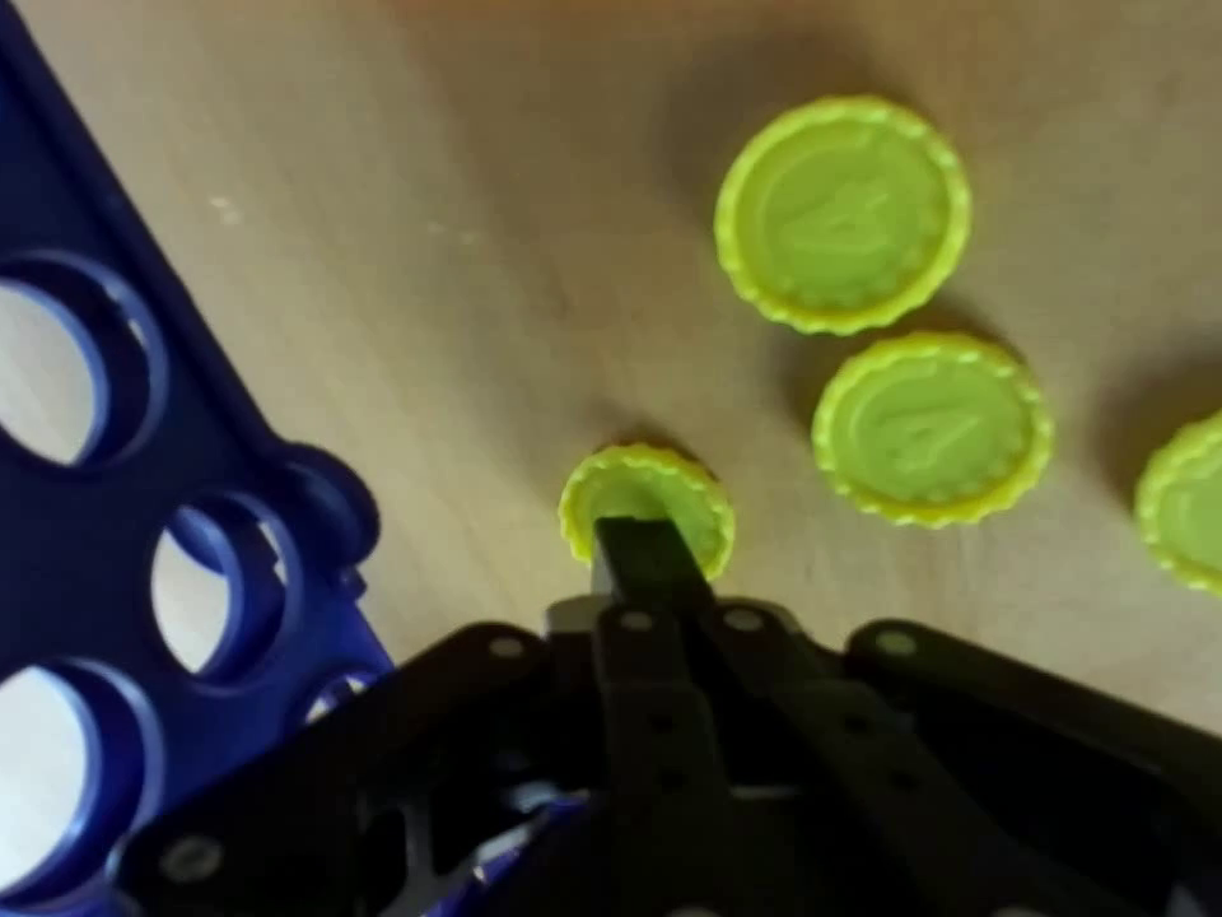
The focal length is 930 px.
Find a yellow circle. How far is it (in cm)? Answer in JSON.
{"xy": [844, 199], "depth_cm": 12.3}
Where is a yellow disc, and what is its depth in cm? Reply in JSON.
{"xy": [1212, 482], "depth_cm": 12.7}
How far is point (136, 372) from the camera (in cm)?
11.9
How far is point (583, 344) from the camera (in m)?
0.157
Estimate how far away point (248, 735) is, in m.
0.122
